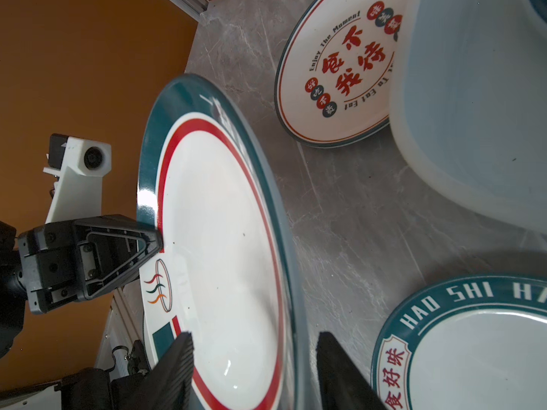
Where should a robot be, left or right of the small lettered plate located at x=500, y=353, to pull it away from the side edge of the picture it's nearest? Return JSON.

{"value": "left"}

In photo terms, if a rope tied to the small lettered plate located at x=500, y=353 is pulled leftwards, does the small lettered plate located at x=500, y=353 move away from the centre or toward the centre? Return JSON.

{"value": "toward the centre"}

